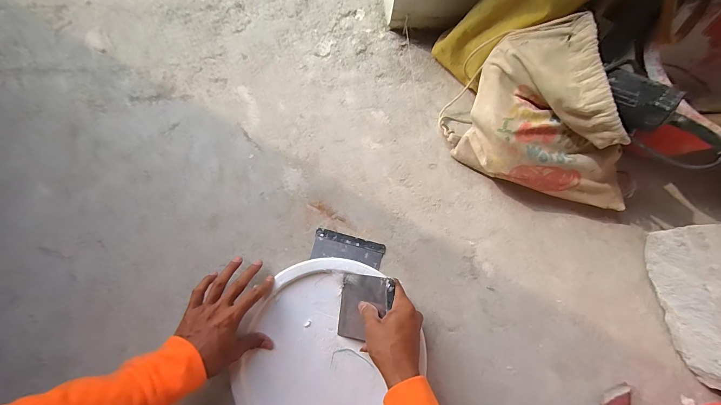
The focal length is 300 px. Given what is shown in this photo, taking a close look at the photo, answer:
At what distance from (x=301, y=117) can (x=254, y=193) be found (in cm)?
17.0

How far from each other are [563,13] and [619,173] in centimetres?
28.6

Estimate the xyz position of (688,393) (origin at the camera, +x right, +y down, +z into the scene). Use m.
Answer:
(0.531, 0.309, 0.492)

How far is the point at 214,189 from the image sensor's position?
0.55m

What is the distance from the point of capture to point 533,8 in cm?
44.5

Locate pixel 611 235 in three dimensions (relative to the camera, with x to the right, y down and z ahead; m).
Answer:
(0.451, 0.060, 0.546)

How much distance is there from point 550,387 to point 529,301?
5.10 inches

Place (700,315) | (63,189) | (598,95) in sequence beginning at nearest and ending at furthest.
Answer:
(598,95), (700,315), (63,189)

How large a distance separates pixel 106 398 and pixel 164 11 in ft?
2.30

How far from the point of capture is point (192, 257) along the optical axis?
0.52 metres

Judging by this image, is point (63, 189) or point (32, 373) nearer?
point (32, 373)

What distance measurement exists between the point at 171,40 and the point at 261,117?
25.8cm

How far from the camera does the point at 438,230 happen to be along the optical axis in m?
0.54

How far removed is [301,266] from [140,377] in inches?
9.35

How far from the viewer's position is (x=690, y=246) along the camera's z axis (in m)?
0.45

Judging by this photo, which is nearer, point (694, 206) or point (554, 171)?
point (554, 171)

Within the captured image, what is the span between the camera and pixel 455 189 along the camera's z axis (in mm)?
561

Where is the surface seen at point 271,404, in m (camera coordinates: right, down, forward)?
(-0.137, 0.310, 0.466)

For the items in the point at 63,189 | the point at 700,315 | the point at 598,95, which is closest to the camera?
the point at 598,95

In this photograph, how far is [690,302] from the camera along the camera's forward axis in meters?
0.46

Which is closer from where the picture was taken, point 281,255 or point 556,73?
point 556,73

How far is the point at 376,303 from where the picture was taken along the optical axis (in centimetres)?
46.3

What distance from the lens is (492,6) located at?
0.48m
